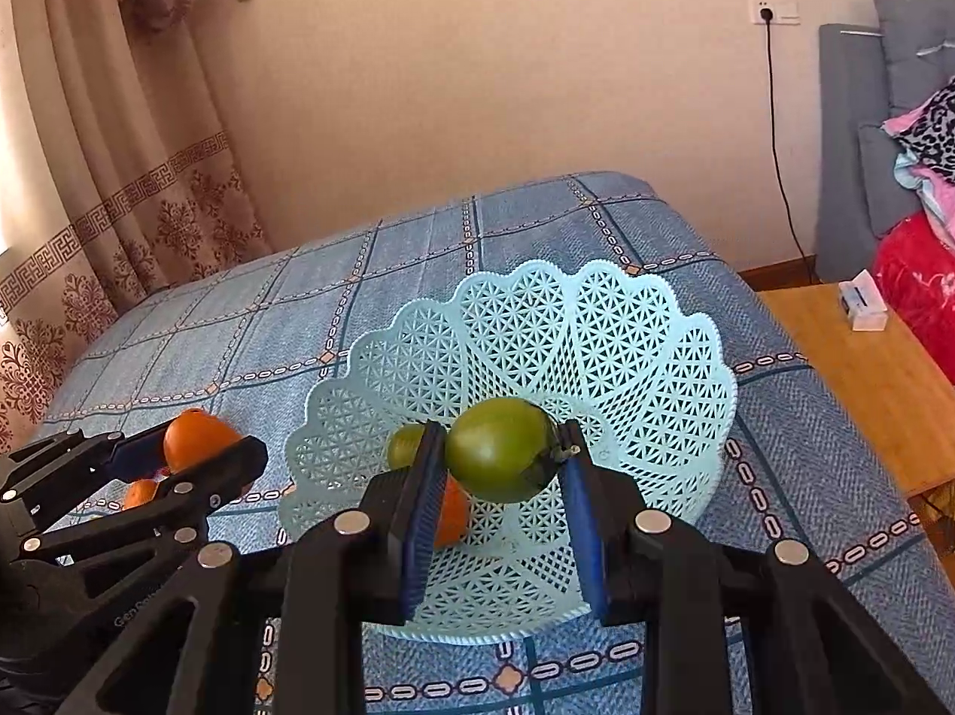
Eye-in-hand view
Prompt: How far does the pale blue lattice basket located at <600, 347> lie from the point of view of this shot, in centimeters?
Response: 26.0 cm

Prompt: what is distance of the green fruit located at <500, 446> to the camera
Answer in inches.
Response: 4.2 in

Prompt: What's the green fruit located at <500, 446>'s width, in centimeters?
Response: 2.7 cm

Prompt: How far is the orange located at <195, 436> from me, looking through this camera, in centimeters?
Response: 15.4 cm

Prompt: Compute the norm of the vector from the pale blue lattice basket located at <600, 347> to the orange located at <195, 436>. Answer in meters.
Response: 0.212 m

